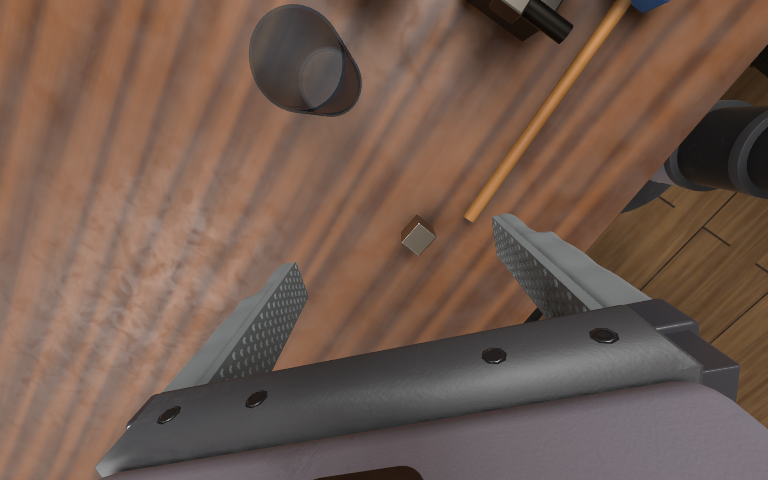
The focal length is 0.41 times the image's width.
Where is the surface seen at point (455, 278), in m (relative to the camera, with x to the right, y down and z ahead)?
(0.101, 0.054, 0.461)

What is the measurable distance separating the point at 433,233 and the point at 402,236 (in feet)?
0.131

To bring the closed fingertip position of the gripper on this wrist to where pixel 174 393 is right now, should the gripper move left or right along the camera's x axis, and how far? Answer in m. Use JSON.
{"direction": "left", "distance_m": 0.057}

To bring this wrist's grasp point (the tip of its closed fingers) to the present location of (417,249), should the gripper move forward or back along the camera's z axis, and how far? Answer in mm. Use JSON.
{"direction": "forward", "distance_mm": 220}

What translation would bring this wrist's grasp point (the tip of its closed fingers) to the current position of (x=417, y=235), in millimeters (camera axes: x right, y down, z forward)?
(34, -16, 214)

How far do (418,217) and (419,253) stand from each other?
4.7cm

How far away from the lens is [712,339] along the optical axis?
135.4cm

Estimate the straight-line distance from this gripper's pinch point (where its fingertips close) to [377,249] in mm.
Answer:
265

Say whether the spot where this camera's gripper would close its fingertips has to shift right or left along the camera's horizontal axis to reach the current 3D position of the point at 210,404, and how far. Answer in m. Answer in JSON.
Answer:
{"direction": "left", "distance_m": 0.045}

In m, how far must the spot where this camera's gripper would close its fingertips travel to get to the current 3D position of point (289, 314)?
0.064

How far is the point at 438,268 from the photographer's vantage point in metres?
0.457

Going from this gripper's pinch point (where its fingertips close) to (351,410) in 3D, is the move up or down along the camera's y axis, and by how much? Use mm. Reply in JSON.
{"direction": "down", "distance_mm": 21}

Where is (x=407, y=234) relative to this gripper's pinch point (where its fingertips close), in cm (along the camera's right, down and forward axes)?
(2.2, -1.7, 21.6)

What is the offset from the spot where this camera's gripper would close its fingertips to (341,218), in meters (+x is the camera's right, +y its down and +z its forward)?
(-0.063, -0.039, 0.251)

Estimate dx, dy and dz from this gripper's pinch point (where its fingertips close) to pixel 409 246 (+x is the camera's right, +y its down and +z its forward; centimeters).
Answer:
(2.5, -0.3, 21.9)

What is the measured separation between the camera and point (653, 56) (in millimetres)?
364

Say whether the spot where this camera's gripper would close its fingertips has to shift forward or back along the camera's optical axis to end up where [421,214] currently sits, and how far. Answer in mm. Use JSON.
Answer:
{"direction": "forward", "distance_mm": 246}

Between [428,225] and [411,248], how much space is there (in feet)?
0.133

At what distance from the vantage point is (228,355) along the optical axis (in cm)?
11.1

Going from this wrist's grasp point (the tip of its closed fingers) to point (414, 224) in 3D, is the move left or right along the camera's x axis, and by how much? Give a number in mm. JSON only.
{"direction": "right", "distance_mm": 31}
